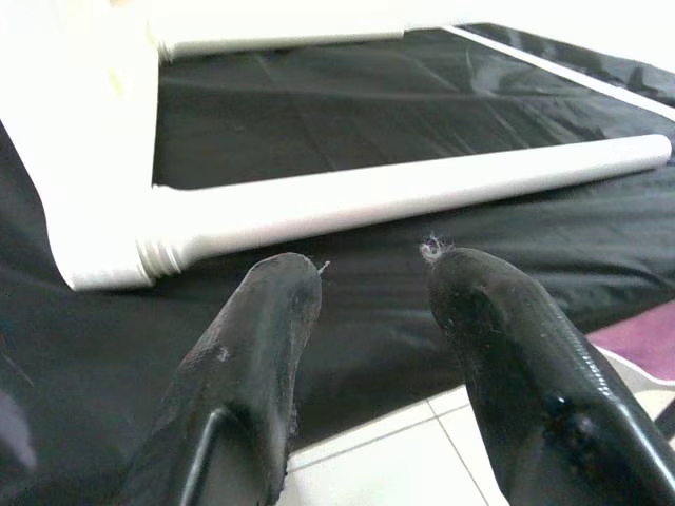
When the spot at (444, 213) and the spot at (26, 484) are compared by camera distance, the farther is the spot at (444, 213).
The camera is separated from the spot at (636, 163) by thirty-five centimetres.
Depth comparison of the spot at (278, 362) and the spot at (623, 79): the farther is the spot at (623, 79).
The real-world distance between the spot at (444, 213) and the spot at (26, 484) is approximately twenty-six centimetres.
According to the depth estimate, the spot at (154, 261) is twenty-one centimetres from the camera.
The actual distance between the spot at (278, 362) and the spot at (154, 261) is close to seventeen centimetres.
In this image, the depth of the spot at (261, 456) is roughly six centimetres.
